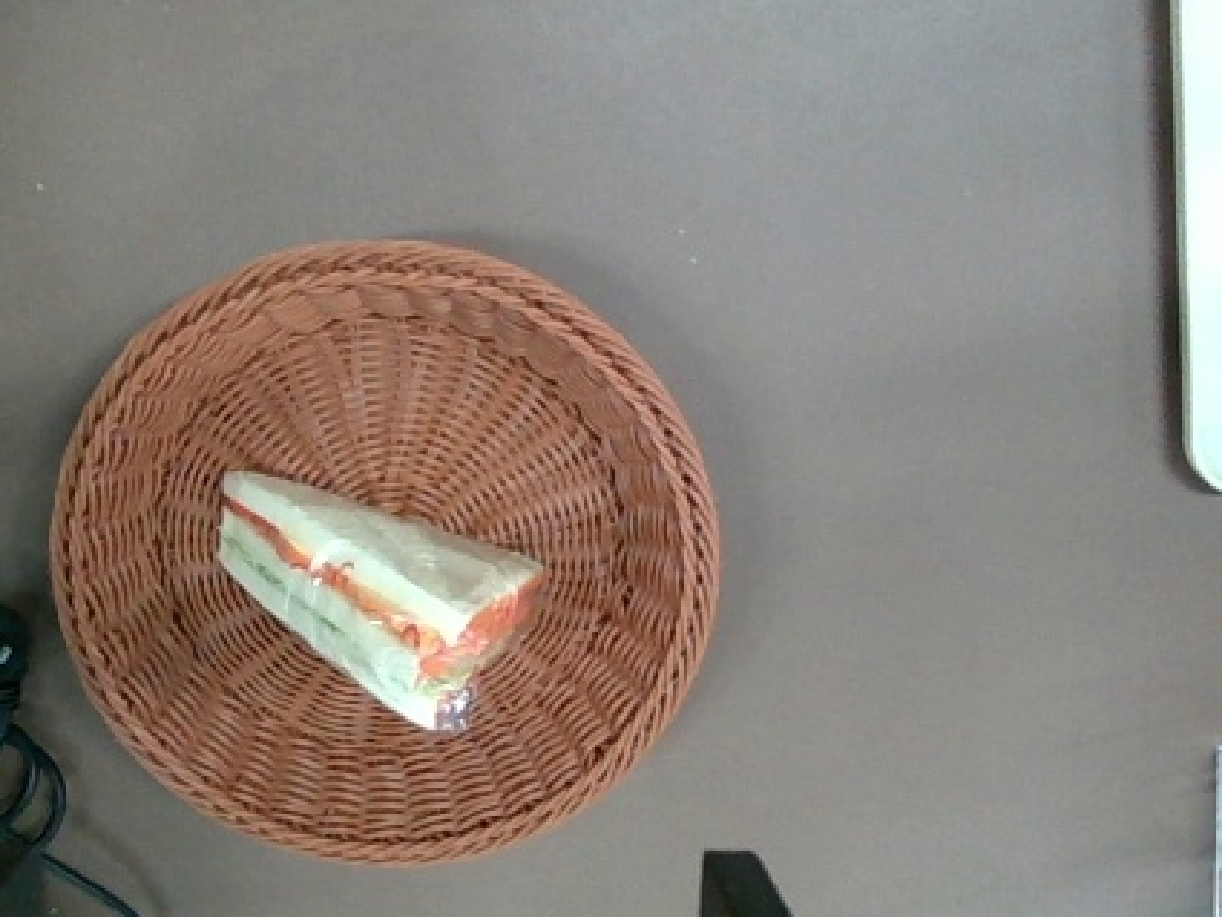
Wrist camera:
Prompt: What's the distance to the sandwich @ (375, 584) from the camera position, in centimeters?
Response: 44.6 cm

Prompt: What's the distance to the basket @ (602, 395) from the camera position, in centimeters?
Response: 48.4 cm

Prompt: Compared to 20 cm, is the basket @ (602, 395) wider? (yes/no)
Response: Yes

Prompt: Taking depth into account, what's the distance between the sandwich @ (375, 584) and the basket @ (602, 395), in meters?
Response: 0.130 m

